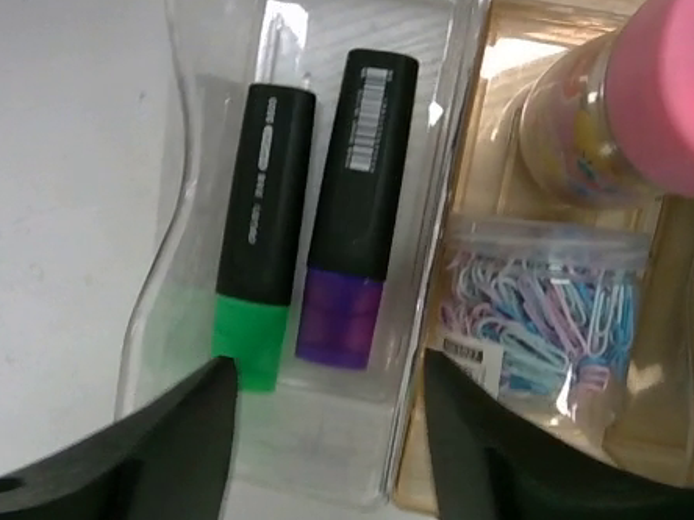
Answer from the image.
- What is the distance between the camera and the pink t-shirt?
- There isn't a pink t-shirt in this view.
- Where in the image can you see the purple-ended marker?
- (357, 205)
